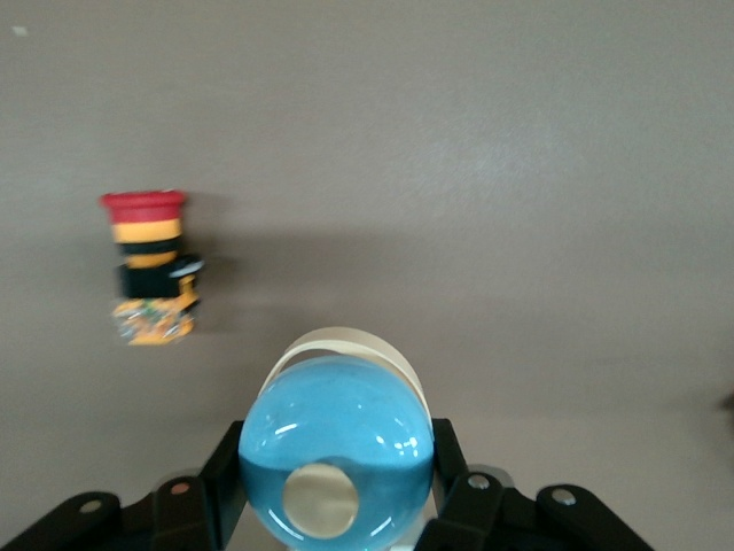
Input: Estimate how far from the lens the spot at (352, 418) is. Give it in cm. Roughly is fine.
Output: Looking through the camera, the spot at (352, 418) is about 11 centimetres away.
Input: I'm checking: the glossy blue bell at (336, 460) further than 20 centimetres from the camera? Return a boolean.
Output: false
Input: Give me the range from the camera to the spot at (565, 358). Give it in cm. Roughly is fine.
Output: In camera coordinates, the spot at (565, 358) has a depth of 25 centimetres.
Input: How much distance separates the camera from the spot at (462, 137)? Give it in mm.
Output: The camera is separated from the spot at (462, 137) by 232 millimetres.
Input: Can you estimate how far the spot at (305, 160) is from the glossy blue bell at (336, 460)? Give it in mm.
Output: In the real scene, the glossy blue bell at (336, 460) and the spot at (305, 160) are separated by 166 millimetres, point to point.
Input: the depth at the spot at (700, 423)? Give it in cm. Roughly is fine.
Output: The spot at (700, 423) lies at roughly 26 centimetres from the camera.
